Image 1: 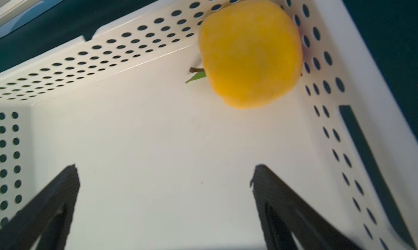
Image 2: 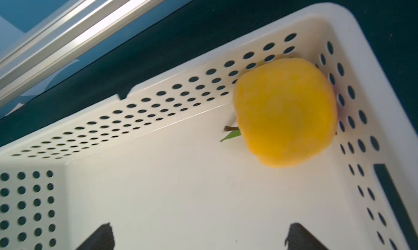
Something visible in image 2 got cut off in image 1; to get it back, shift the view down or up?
up
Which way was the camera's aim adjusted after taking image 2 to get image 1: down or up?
down
